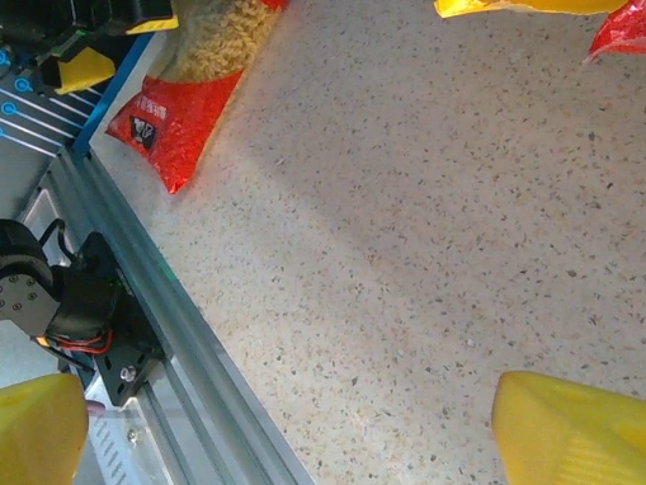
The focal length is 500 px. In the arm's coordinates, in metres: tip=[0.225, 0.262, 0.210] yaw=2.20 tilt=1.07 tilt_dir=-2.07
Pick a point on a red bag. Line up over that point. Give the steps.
Red bag: pixel (226, 12)
Going straight down, the gripper lands at: (548, 428)
Error right in the image ≈ -0.178 m
Error up in the image ≈ 0.351 m
Image right, in the arm's axes = (cos(yaw), sin(yaw)) = (cos(2.20), sin(2.20)) = (-0.589, 0.808)
Image up, in the arm's axes = (-sin(yaw), cos(yaw)) = (-0.808, -0.589)
Move = error right · image right + error up · image up = -0.178 · (-0.589, 0.808) + 0.351 · (-0.808, -0.589) = (-0.179, -0.351) m
Goal = tip + move = (0.225, 0.262) + (-0.179, -0.351) = (0.046, -0.089) m
Length of the move = √((-0.179)² + (-0.351)²) = 0.394 m
Lined up already (within 0.02 m)? 0.394 ≥ 0.02, so no
